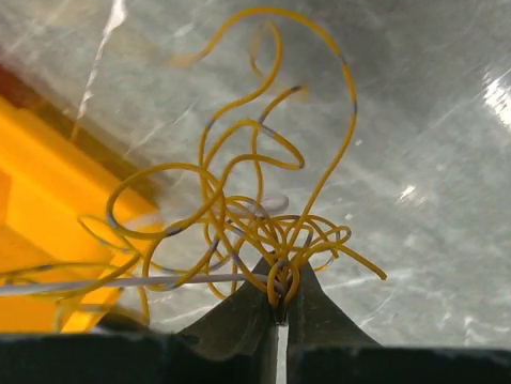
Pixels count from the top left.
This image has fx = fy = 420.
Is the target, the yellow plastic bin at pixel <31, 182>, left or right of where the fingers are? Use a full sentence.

To center on the yellow plastic bin at pixel <31, 182>, the arm must translate left.

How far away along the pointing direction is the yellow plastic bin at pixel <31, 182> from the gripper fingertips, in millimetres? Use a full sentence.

Projected onto the approach axis, the distance from the fingertips to the yellow plastic bin at pixel <31, 182> comes to 71 mm.

